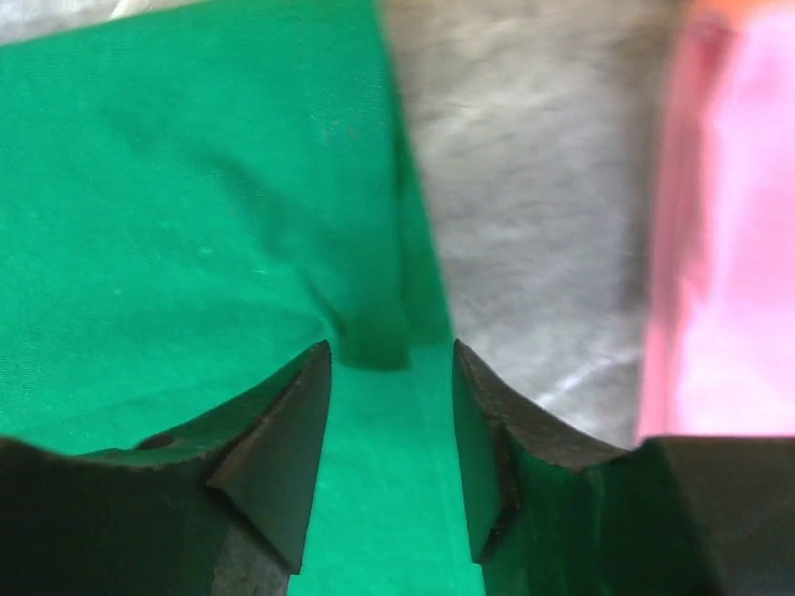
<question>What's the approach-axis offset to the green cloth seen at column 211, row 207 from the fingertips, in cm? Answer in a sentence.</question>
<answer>Counting only the direction the gripper points, the green cloth seen at column 211, row 207 is ahead of the jaw tips by 3.4 cm.</answer>
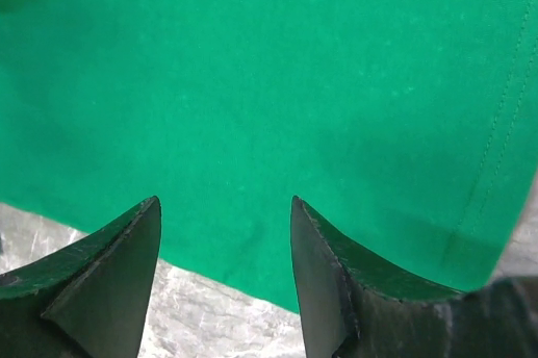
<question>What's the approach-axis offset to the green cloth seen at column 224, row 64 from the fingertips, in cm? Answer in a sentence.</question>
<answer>Counting only the direction the gripper points, the green cloth seen at column 224, row 64 is ahead of the jaw tips by 10.7 cm.</answer>
